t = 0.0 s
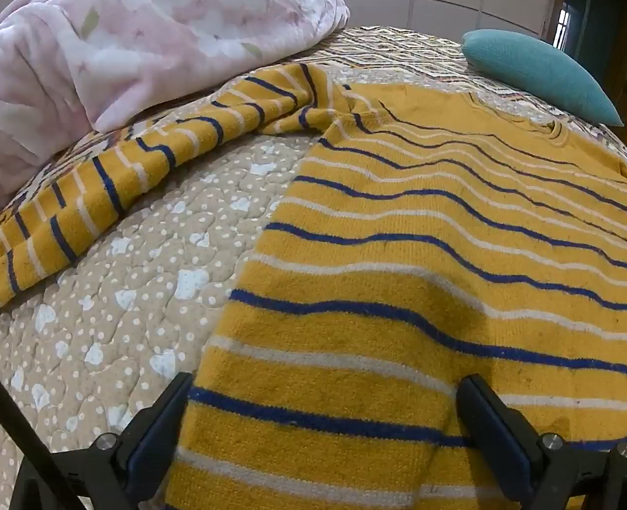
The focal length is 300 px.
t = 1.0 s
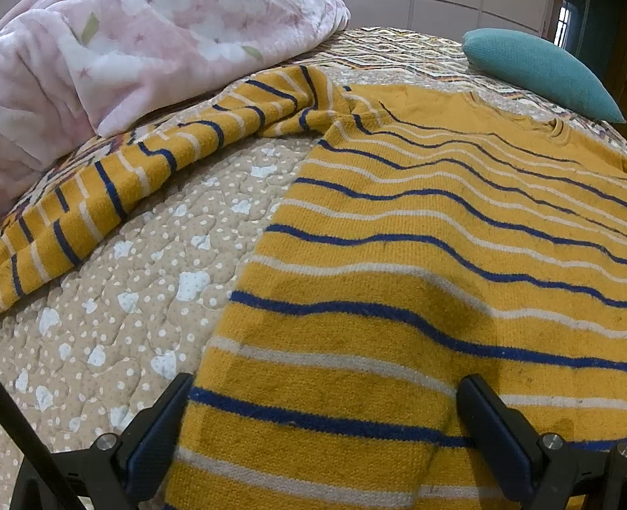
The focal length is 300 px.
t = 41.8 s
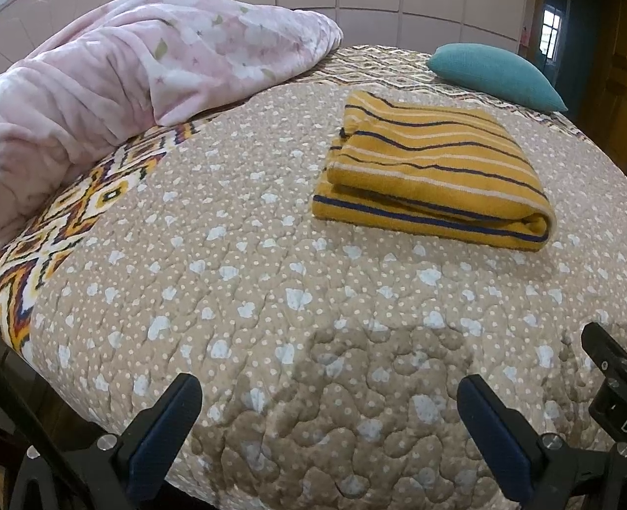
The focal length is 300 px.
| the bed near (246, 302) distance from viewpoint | 7.5in |
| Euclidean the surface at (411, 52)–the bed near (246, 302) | 55.4in |
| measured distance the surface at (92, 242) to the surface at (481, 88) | 36.2in |
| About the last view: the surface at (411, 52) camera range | 43.3in |
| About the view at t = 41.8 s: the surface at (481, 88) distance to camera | 25.9in |
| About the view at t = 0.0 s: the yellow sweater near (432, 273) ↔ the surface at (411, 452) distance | 2.6in |
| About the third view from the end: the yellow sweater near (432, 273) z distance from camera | 4.4in |
